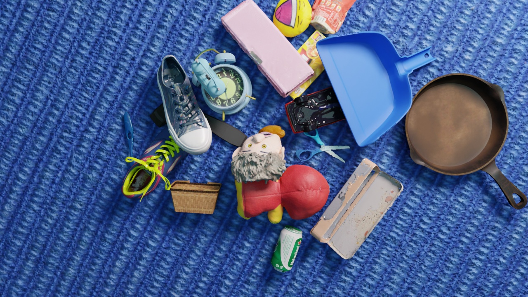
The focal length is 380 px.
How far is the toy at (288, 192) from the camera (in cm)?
86.0
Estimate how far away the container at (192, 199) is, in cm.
88.2
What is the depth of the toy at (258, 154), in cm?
83.0
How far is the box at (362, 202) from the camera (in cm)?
85.7
